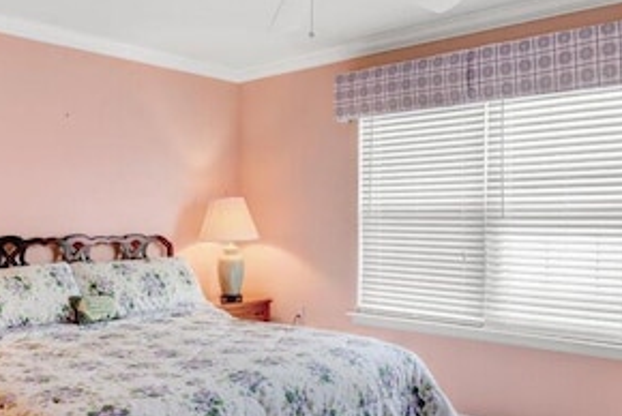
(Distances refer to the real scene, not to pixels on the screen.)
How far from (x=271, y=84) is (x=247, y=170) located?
27.9 inches

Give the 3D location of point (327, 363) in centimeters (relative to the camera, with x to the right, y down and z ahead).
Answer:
(6, 69, 300)

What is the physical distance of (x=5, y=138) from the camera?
3.99 m

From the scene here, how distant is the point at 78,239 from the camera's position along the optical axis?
4333 millimetres

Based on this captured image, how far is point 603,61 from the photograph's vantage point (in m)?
3.69

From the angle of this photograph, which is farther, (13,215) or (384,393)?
(13,215)

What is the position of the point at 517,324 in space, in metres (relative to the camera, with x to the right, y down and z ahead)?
(1.20, 0.69, 4.07)

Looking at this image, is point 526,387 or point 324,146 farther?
point 324,146

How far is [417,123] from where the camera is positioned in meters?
4.54

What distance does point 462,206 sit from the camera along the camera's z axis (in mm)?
4337

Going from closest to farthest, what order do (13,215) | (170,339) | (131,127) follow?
1. (170,339)
2. (13,215)
3. (131,127)

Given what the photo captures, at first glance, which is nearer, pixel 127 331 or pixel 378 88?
pixel 127 331

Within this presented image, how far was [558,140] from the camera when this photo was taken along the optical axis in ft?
12.9

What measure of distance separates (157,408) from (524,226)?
2.57 metres

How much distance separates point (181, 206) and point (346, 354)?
2340 mm

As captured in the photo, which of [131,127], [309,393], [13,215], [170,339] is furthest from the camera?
[131,127]

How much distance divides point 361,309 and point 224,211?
123 centimetres

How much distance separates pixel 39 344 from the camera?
10.0 feet

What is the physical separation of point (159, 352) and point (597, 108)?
265cm

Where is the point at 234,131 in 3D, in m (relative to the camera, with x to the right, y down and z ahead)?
(-0.64, -0.62, 5.51)

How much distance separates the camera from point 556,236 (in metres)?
3.94

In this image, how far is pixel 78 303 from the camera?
3.66m

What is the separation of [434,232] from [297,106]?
149cm
